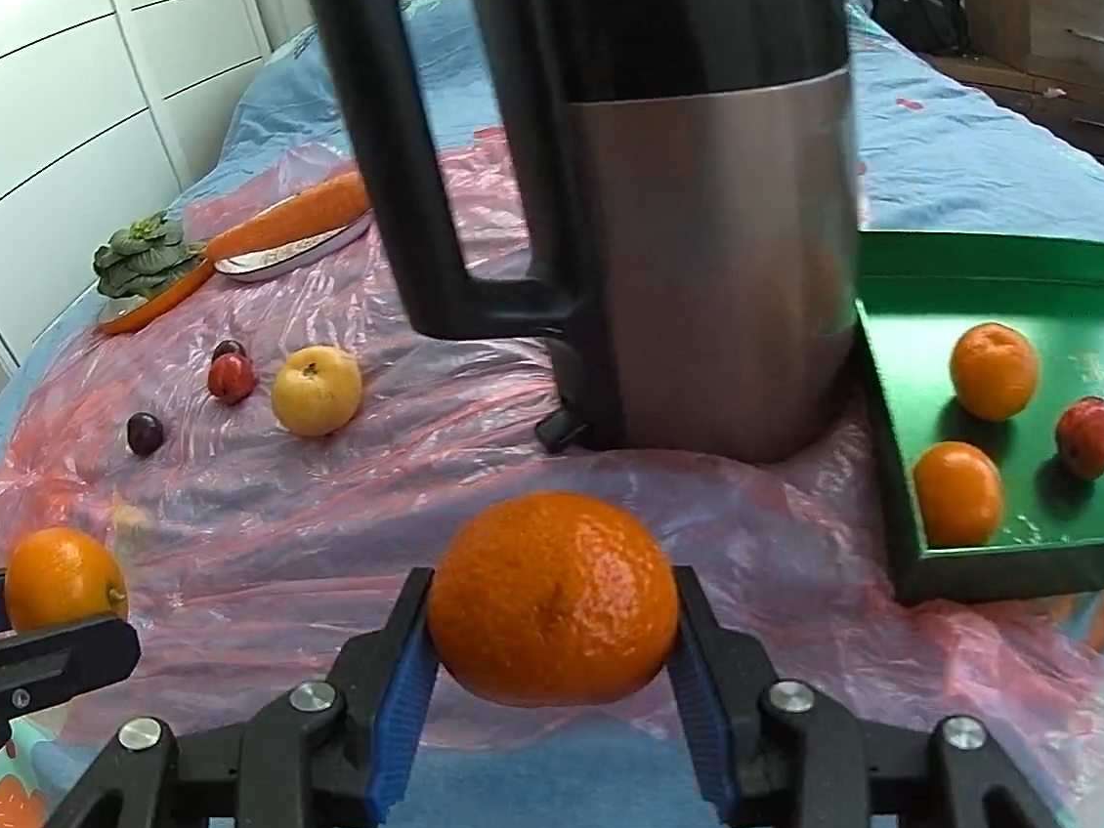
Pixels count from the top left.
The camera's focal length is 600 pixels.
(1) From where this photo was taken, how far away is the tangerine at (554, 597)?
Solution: 9.0 cm
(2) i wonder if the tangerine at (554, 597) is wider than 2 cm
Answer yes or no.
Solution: Yes
